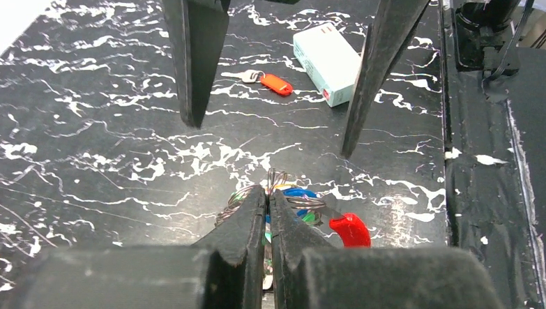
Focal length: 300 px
[INFO] the spot at pixel (x=300, y=234) depth estimate: 0.086m
[INFO] the loose red key at (x=275, y=84) distance from viewpoint: 0.399m
[INFO] the spot at pixel (x=30, y=243) distance to camera: 0.325m
[INFO] closer one (the white rectangular card box at (x=327, y=52), the spot at pixel (x=535, y=201)): The spot at pixel (x=535, y=201)
[INFO] depth of the spot at pixel (x=61, y=158): 0.381m
[INFO] measured depth of the spot at pixel (x=187, y=81): 0.129m
[INFO] range to the spot at pixel (x=49, y=186): 0.361m
